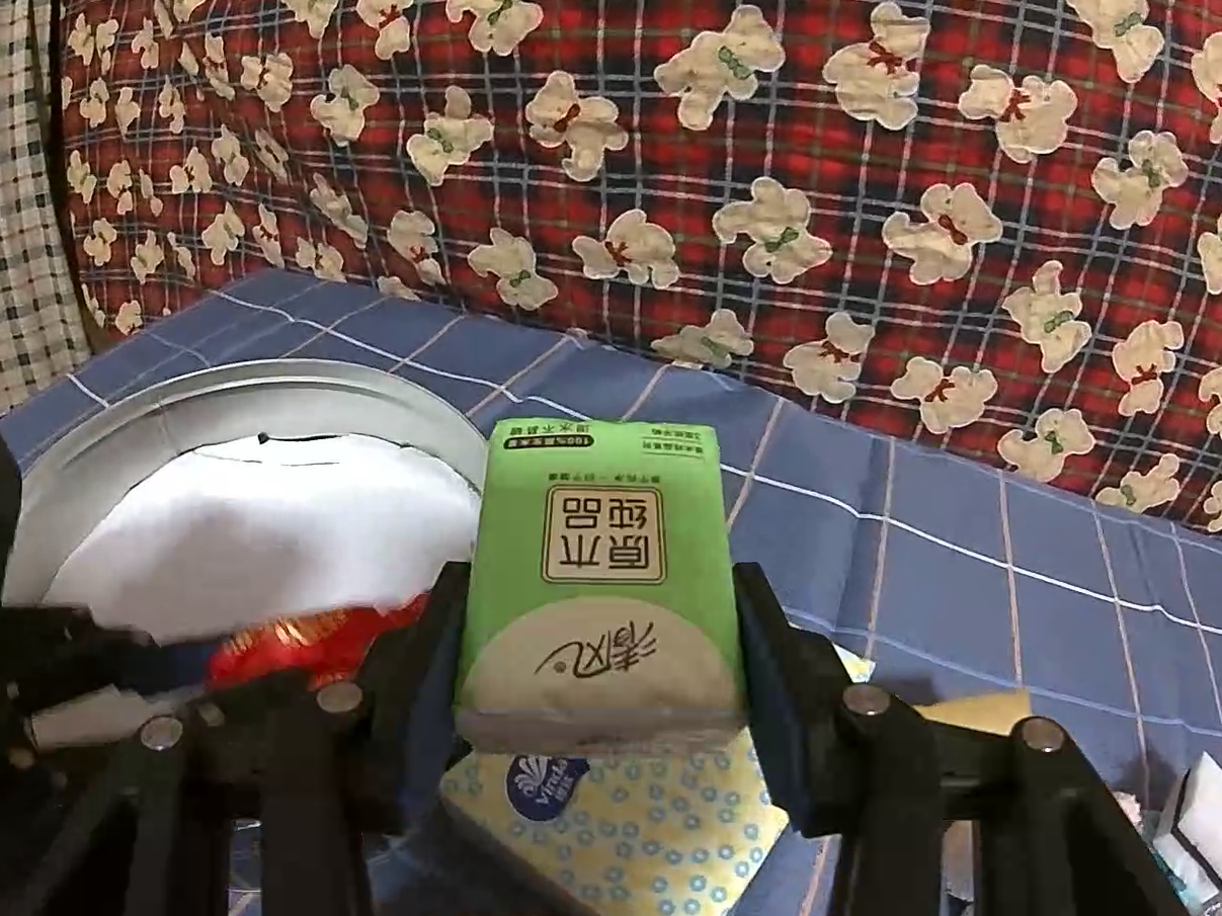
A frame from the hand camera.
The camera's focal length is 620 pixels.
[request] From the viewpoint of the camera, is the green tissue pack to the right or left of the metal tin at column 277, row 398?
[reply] right
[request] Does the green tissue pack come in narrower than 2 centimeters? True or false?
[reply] false
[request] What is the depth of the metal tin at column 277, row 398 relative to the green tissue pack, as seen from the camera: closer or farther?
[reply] farther
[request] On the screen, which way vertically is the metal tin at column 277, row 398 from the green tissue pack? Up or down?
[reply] up
